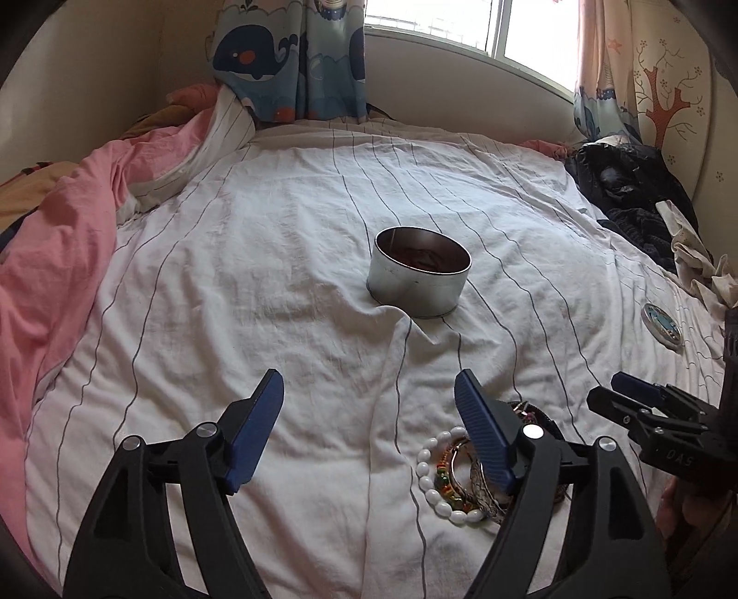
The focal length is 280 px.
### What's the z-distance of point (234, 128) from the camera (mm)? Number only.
582

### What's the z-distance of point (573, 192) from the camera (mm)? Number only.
700

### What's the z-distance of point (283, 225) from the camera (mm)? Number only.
331

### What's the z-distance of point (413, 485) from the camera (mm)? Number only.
136

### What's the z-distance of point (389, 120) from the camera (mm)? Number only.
910

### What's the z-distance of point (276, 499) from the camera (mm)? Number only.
116

